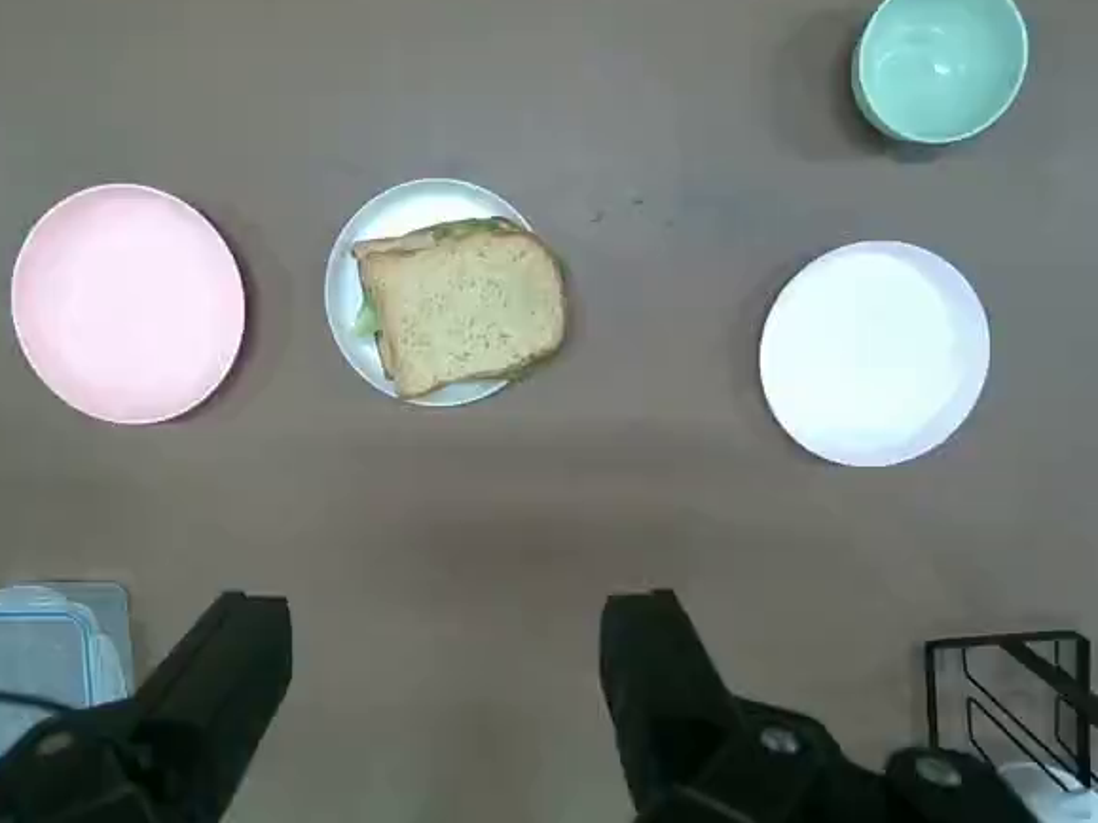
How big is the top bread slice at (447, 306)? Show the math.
Physical size ≈ 14.1 cm
Edge pixels: (380, 322), (562, 281)
Apparent size = sqrt((562 - 380)^2 + (322 - 281)^2) = 187 px
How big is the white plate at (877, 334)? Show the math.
Physical size ≈ 18.6 cm
Edge pixels: (792, 436), (957, 271)
Apparent size = sqrt((957 - 792)^2 + (436 - 271)^2) = 233 px
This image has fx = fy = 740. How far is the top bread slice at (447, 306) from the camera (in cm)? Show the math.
Distance from the camera = focal length * physical size / apparent size = 740 * 14.1 / 187 = 55.8 cm
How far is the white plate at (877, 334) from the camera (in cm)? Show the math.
Distance from the camera = focal length * physical size / apparent size = 740 * 18.6 / 233 = 59.1 cm
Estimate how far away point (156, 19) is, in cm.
60.1
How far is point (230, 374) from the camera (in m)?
0.63
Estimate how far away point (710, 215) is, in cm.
60.1
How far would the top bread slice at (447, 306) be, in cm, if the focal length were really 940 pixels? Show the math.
Distance from the camera = focal length * physical size / apparent size = 940 * 14.1 / 187 = 70.9 cm
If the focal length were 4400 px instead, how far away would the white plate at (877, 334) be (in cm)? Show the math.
Distance from the camera = focal length * physical size / apparent size = 4400 * 18.6 / 233 = 351.2 cm
